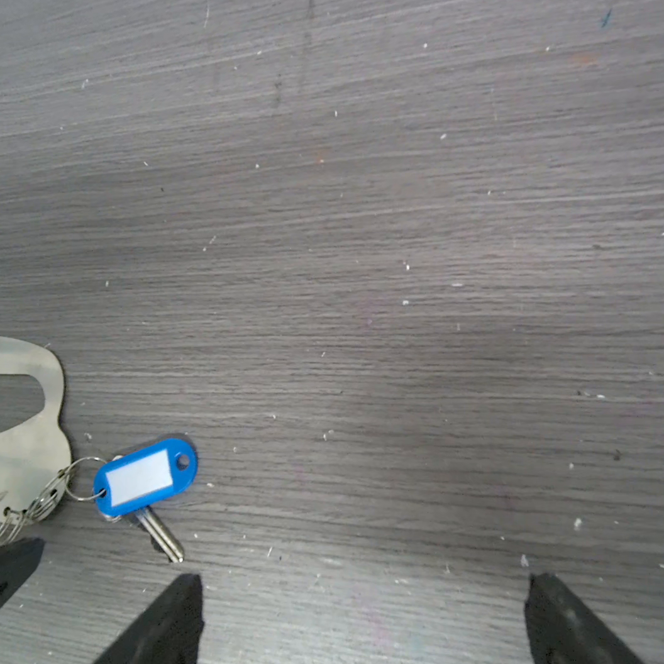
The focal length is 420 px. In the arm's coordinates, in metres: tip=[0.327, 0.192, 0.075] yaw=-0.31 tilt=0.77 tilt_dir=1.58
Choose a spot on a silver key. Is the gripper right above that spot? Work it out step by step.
Silver key: pixel (145, 517)
Spot straight below the gripper: (413, 545)
Gap right in the picture: about -0.115 m
Gap up in the picture: about 0.007 m
Picture right, in the arm's axes = (cos(yaw), sin(yaw)) = (cos(-0.31), sin(-0.31)) = (0.952, -0.305)
Picture up, in the arm's axes = (-sin(yaw), cos(yaw)) = (0.305, 0.952)
Move = gap right * picture right + gap up * picture up = -0.115 * (0.952, -0.305) + 0.007 * (0.305, 0.952) = (-0.107, 0.042) m
Target = tip + move = (0.327, 0.192) + (-0.107, 0.042) = (0.220, 0.234) m
Distance to move = sqrt((-0.107)^2 + 0.042^2) = 0.115 m
Lined up (within 0.02 m)? 0.115 >= 0.02, so no
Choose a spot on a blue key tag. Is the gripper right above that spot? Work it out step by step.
Blue key tag: pixel (153, 473)
Spot straight below the gripper: (413, 545)
Gap right in the picture: about -0.109 m
Gap up in the picture: about 0.024 m
Picture right, in the arm's axes = (cos(yaw), sin(yaw)) = (cos(-0.31), sin(-0.31)) = (0.952, -0.305)
Picture up, in the arm's axes = (-sin(yaw), cos(yaw)) = (0.305, 0.952)
Move = gap right * picture right + gap up * picture up = -0.109 * (0.952, -0.305) + 0.024 * (0.305, 0.952) = (-0.096, 0.056) m
Target = tip + move = (0.327, 0.192) + (-0.096, 0.056) = (0.231, 0.248) m
Distance to move = sqrt((-0.096)^2 + 0.056^2) = 0.111 m
Lined up (within 0.02 m)? 0.111 >= 0.02, so no
